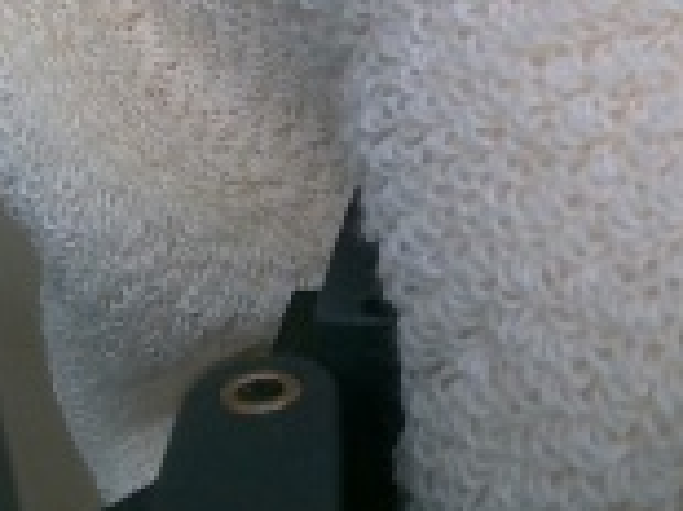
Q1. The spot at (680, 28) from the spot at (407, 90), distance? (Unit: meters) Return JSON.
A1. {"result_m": 0.024}

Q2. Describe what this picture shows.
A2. A close-up, slightly blurry view of whitish looped terry-like fabric on both sides of a dark gripper part that has a brass-coloured ring around a hole.

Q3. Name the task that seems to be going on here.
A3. Handling a piece of fabric

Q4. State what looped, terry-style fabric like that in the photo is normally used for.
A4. It is normally used for soaking up water, as in drying or wiping things.

